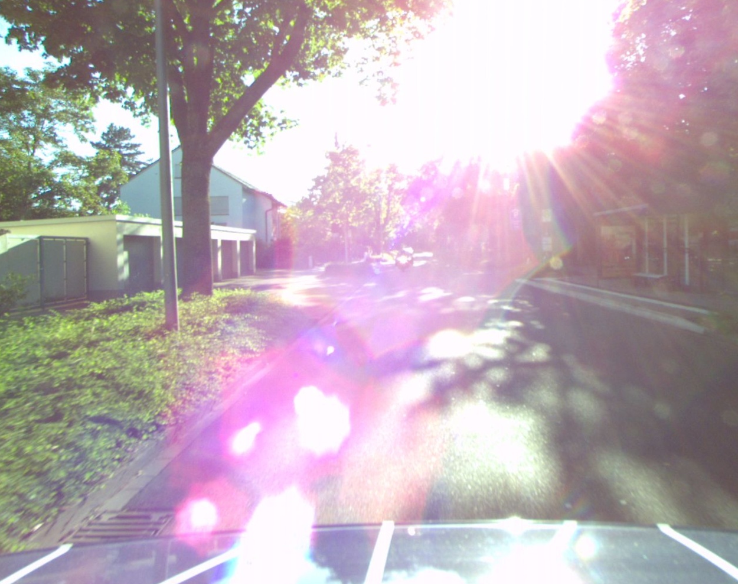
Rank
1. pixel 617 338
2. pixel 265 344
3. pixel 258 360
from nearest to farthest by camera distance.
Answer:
pixel 258 360, pixel 265 344, pixel 617 338

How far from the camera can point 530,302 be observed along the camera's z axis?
17.3m

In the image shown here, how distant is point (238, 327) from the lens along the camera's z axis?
800cm

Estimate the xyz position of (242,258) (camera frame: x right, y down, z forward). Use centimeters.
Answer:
(-656, -183, 2862)

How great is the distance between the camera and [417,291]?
22642 millimetres

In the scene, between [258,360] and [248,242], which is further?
[248,242]

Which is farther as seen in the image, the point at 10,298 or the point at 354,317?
the point at 354,317

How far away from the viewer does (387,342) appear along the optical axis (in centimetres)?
953

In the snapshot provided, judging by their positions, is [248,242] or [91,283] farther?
[248,242]

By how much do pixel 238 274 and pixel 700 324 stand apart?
21499mm

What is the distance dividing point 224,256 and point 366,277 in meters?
8.06

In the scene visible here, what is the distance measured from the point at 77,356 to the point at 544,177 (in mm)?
23509

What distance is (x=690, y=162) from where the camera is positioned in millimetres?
20529

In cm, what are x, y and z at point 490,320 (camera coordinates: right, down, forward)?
(297, 64, 1285)

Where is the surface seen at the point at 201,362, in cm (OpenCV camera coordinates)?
(-186, 76, 618)

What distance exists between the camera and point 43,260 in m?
14.1

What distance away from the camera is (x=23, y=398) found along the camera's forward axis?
14.0 feet

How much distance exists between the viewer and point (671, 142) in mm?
23409

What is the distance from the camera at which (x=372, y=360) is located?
8.12 meters

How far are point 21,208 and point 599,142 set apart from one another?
26.3 meters

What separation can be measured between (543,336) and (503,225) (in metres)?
36.1

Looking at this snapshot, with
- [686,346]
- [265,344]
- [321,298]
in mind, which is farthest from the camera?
[321,298]

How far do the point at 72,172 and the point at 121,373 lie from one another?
26.0 metres
